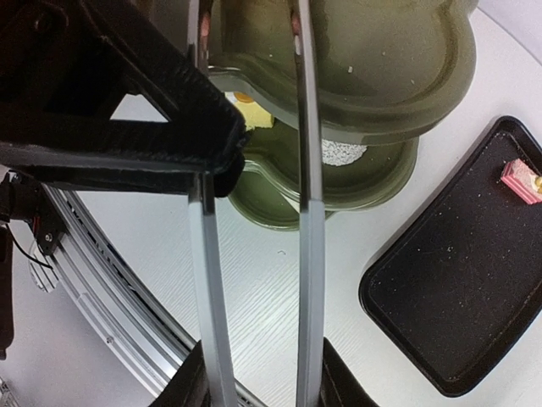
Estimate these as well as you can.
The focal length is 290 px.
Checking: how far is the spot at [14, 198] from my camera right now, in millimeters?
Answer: 348 millimeters
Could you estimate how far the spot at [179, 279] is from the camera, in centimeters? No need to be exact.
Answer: 37 centimeters
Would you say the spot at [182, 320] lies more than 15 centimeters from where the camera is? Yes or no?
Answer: yes
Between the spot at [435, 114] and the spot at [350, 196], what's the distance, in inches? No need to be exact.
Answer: 5 inches
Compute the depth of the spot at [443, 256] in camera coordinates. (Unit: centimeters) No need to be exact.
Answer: 32 centimeters
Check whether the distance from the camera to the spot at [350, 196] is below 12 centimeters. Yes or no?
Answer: no
